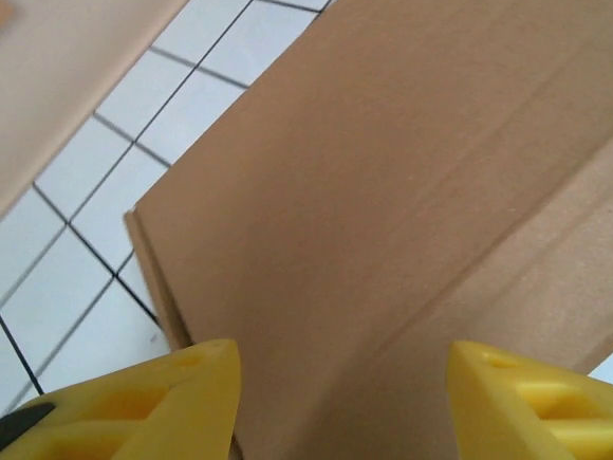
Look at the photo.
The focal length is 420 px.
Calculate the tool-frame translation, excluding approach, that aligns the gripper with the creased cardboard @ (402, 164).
right 2.5 cm, up 1.2 cm
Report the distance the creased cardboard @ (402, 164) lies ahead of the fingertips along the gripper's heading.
9.2 cm
